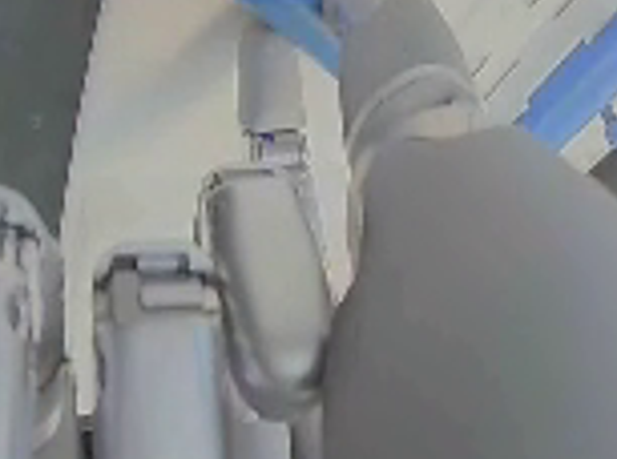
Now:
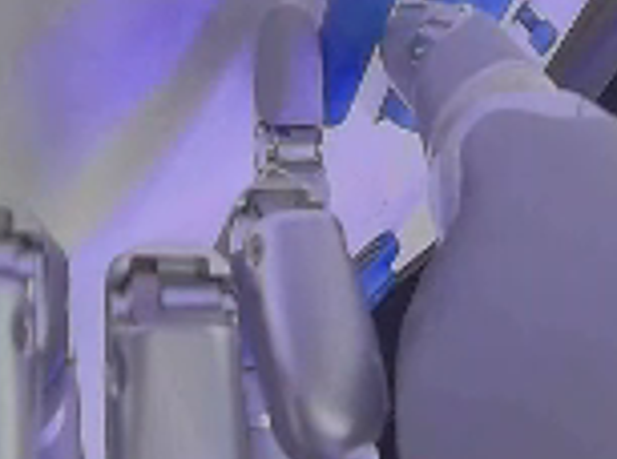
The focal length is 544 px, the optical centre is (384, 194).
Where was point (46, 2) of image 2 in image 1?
out of view
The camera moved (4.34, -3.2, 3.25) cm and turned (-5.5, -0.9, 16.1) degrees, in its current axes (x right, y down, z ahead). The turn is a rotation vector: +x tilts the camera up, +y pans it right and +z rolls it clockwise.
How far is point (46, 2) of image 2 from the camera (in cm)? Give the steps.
In image 1: out of view, so can't triangulate
Depth by eye ≈ 8.4 cm
